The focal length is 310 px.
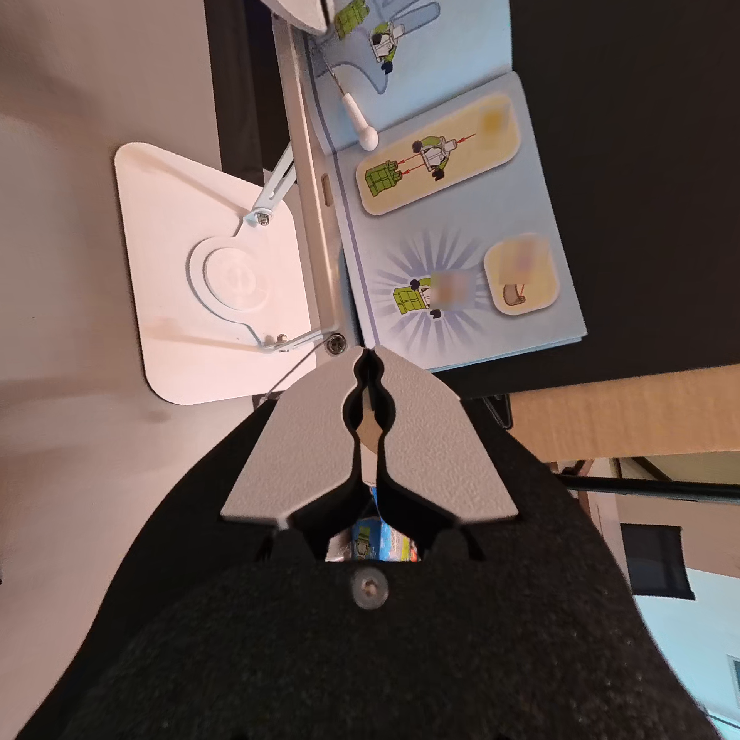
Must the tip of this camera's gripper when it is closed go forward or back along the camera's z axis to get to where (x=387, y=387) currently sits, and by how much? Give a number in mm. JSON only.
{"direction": "back", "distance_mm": 43}

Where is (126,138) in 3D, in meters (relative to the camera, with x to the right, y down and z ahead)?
(-0.202, -0.192, 0.258)

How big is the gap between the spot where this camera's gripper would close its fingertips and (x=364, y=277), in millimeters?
50

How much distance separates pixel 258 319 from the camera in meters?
0.315

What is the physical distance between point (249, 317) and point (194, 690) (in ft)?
0.987

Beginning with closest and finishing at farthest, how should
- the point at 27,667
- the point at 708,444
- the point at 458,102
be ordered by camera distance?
the point at 708,444, the point at 458,102, the point at 27,667

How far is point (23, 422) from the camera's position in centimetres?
19.3

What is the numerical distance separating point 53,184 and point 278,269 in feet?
0.580

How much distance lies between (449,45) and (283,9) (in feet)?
0.259

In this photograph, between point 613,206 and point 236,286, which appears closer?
point 613,206

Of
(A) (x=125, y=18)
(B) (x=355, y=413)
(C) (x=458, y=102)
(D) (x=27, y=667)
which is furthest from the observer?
(A) (x=125, y=18)

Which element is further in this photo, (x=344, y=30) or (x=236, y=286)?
(x=236, y=286)

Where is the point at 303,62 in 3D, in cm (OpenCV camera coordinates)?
(-3.6, -16.5, 16.7)

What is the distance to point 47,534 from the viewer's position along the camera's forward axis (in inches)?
7.63

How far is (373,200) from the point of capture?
6.69 inches

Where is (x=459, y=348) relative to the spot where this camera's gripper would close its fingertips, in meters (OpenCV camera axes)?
(0.045, -0.003, 0.013)

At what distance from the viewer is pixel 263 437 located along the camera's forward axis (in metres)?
0.083

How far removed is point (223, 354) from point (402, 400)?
0.243 m

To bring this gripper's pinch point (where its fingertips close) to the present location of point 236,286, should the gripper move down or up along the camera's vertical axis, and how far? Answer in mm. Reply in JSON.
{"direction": "up", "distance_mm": 71}

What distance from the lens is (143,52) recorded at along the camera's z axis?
0.277 meters

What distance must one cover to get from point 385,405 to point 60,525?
24.3cm

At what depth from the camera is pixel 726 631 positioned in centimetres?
306.0

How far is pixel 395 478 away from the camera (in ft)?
0.235

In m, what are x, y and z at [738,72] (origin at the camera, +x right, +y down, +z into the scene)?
(0.150, -0.121, 0.126)

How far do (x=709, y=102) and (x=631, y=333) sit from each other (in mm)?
98

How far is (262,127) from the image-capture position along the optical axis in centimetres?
36.3
